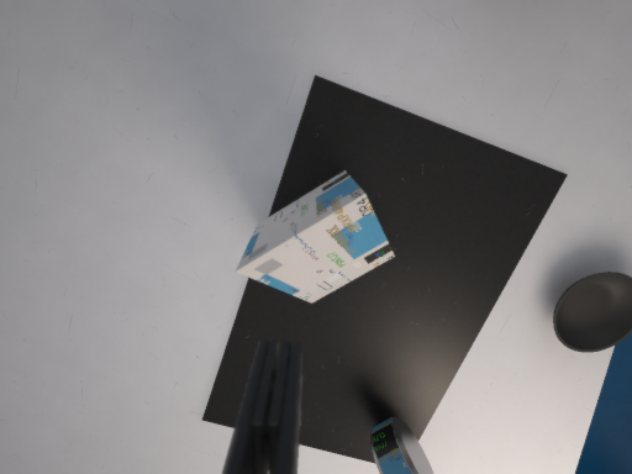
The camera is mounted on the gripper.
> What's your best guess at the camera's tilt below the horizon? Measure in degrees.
72 degrees
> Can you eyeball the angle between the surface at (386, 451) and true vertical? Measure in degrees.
19 degrees
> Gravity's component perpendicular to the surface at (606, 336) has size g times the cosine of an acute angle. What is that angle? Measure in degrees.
49 degrees
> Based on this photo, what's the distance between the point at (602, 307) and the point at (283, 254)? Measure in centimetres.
36.0 centimetres
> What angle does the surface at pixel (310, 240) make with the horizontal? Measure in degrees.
49 degrees
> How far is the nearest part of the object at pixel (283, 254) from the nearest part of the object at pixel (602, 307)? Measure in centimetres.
17.0 centimetres
